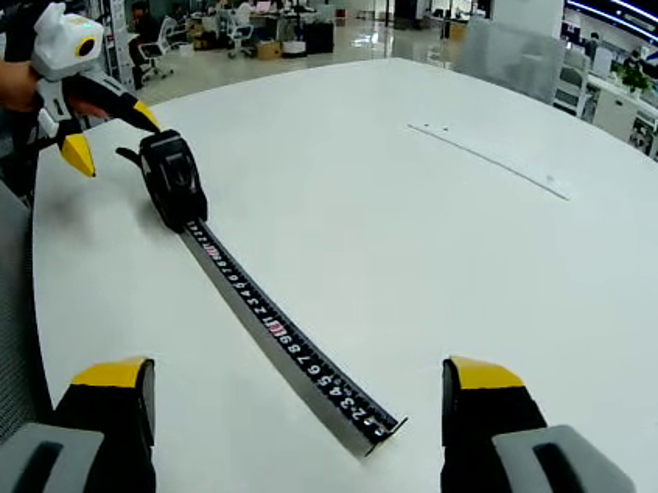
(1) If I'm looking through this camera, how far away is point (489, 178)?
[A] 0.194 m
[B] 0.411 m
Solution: B
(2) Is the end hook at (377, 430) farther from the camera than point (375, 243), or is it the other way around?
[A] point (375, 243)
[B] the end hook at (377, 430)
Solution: A
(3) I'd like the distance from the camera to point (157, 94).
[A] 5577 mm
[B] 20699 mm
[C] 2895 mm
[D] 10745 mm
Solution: C
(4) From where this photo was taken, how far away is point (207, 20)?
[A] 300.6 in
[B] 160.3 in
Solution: B
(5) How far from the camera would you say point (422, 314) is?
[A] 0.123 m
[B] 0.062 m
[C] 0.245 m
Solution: C
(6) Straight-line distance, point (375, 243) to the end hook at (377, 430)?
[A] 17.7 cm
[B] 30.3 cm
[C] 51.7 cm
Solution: A
